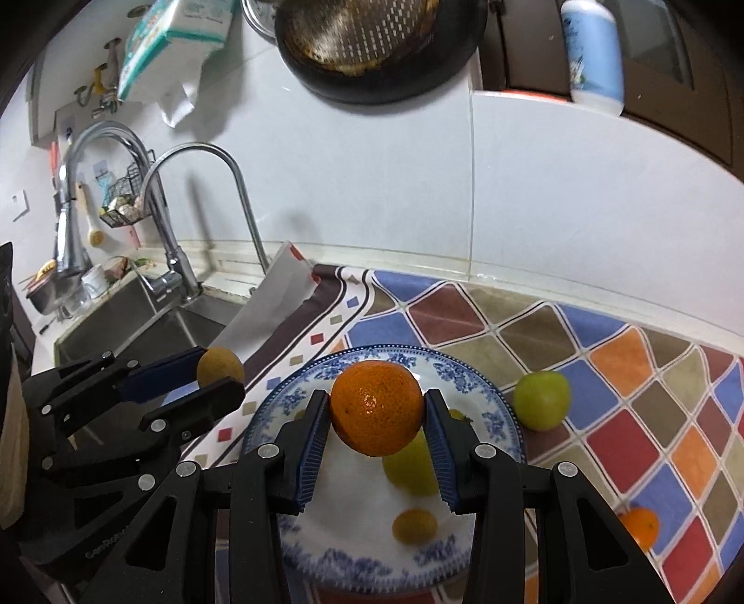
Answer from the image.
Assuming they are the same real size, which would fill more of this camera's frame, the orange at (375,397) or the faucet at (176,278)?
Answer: the orange
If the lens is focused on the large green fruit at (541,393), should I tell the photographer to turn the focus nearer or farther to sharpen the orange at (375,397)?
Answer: nearer
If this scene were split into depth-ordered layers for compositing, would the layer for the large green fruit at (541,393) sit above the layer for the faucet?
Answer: yes
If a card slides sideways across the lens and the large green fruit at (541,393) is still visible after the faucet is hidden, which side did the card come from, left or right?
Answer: left
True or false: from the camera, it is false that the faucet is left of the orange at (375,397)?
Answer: false
